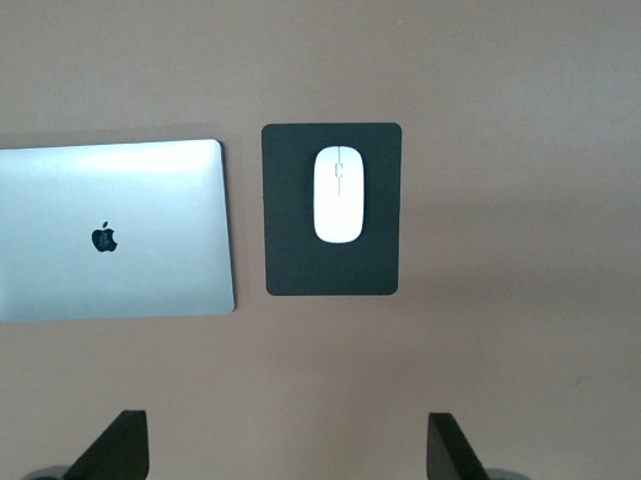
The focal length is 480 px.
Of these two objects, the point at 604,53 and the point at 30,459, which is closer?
the point at 604,53

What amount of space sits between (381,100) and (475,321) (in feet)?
0.982

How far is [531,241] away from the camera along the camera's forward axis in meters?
0.589

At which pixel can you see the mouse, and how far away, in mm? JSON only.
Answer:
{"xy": [339, 194], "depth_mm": 566}

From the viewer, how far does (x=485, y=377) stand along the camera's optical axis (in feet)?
2.037

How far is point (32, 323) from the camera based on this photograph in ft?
1.967

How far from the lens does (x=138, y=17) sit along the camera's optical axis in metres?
0.538

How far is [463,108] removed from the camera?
1.836 ft

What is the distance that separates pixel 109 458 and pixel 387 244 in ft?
1.605

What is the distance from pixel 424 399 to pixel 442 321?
11.2cm

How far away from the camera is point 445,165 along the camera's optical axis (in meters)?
0.571

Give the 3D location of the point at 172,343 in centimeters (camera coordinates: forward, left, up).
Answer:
(60.7, 19.1, -13.3)

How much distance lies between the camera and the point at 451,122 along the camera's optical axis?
1.845 feet

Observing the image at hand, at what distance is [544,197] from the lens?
0.579 metres

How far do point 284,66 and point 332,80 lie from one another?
2.23 inches

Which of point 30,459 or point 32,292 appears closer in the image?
point 32,292

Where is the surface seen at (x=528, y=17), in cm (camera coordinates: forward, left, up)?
(54.2, -23.4, 25.0)

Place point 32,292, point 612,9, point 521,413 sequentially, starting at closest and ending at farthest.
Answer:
point 612,9 → point 32,292 → point 521,413
